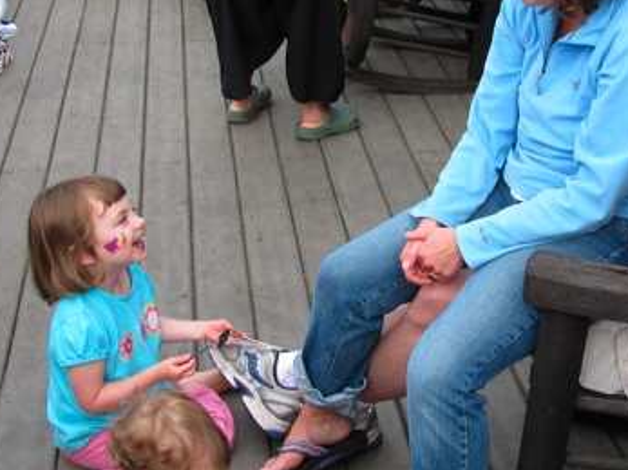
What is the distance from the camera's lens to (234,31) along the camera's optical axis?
3.45 metres

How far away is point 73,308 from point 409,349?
58cm

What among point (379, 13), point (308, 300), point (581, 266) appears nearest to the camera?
point (581, 266)

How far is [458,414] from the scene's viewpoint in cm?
178

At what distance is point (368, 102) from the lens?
12.5 feet

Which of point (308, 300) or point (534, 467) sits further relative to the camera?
point (308, 300)

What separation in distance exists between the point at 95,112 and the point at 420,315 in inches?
78.3

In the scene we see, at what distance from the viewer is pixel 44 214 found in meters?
1.93

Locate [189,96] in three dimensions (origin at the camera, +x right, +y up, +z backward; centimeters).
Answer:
(-41, 46, -385)

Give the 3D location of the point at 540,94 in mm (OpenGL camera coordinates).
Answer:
(388, 240, -1951)

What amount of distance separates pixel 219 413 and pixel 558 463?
2.17 feet

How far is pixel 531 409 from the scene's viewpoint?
1.76 metres

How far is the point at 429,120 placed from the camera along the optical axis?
12.0 feet

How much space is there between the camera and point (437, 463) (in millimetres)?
1811

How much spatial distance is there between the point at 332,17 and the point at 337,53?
11 cm

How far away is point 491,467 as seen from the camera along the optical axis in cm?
219

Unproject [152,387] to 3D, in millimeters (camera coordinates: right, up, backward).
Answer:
(-286, -272, -2144)

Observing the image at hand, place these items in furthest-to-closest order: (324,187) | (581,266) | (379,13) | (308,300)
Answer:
(379,13), (324,187), (308,300), (581,266)

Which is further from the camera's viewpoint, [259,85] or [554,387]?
[259,85]

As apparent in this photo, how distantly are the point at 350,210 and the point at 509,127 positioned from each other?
1.08 metres

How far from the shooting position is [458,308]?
5.99 ft

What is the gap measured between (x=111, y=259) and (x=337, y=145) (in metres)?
1.61

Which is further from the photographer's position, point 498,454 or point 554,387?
point 498,454
